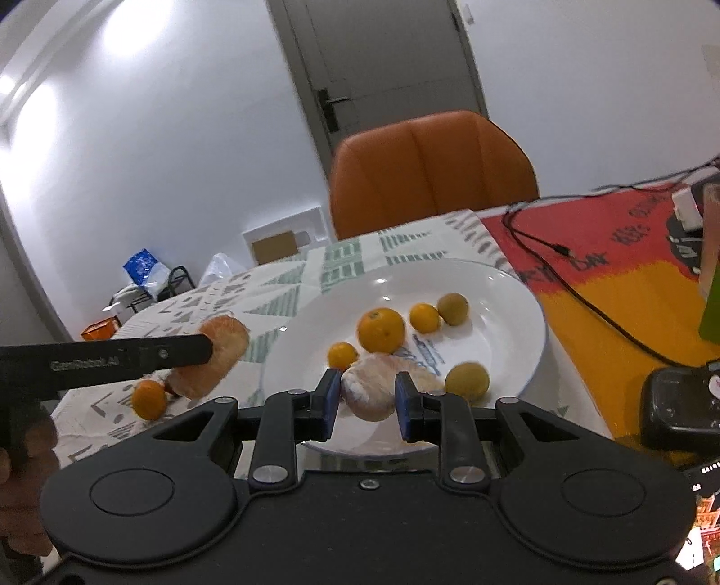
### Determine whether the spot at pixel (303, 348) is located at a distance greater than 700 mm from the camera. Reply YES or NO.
NO

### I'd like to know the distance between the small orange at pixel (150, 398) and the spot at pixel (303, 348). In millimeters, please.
168 mm

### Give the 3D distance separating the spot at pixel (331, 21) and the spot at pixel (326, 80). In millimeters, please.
331 mm

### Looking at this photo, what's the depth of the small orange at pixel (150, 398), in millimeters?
265 mm

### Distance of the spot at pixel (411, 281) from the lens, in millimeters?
307 mm

